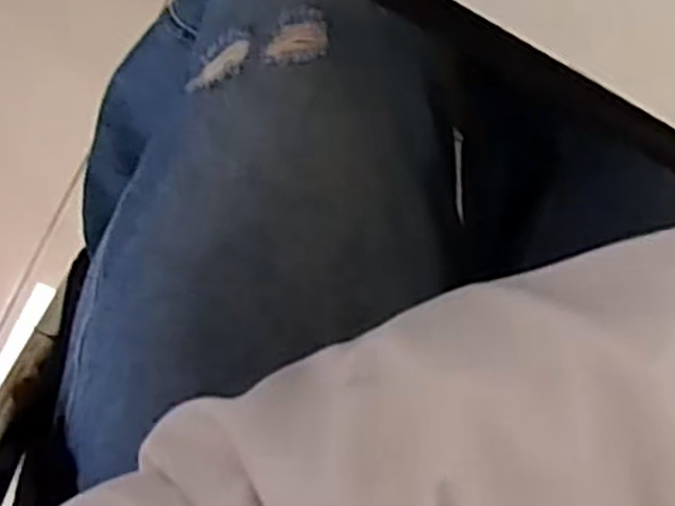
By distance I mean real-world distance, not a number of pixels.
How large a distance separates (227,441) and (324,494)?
28mm

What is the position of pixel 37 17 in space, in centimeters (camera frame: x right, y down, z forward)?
(-31.8, -25.0, 87.4)

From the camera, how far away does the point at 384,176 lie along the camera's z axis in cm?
39.5

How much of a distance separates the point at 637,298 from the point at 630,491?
42 millimetres

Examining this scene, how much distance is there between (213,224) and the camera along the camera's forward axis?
1.234 ft

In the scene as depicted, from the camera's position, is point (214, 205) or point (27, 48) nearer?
point (214, 205)

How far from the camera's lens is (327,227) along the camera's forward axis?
0.381 m

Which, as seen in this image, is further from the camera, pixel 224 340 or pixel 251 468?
pixel 224 340

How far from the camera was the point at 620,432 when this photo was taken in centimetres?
16.7

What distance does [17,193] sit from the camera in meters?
0.858

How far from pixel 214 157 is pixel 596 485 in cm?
25.8

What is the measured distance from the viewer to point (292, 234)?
1.225ft

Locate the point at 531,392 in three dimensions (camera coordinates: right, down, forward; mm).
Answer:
(40, 29, 175)

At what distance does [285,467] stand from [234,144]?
22.5 cm

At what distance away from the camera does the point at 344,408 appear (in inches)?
7.50

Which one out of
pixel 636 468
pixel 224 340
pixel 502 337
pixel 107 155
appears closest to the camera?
pixel 636 468

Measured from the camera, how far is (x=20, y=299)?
84.1 cm

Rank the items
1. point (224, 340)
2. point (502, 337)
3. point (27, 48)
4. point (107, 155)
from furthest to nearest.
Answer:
point (27, 48), point (107, 155), point (224, 340), point (502, 337)

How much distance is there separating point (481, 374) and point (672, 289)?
4.4cm

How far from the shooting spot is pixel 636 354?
0.173 metres

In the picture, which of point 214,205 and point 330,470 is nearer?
point 330,470

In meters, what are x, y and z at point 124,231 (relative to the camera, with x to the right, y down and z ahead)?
(-0.103, -0.010, 0.403)

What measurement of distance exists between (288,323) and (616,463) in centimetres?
21.2
